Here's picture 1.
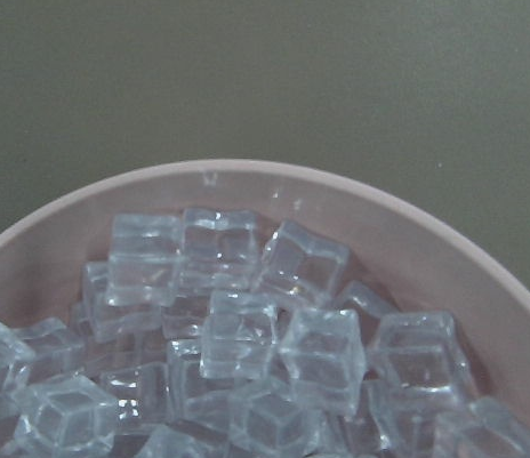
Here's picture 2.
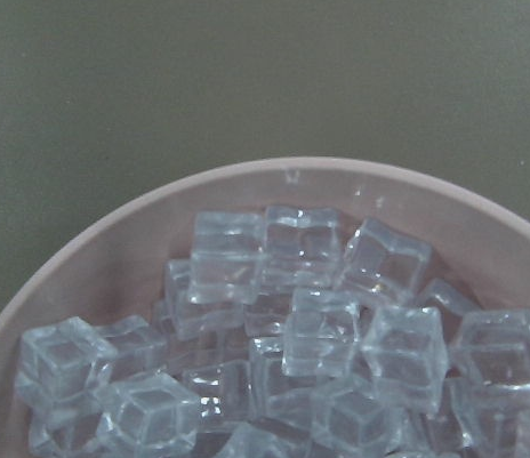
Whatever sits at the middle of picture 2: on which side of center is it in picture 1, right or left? Left
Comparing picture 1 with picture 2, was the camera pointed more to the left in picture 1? No
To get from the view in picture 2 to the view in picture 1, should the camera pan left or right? Right
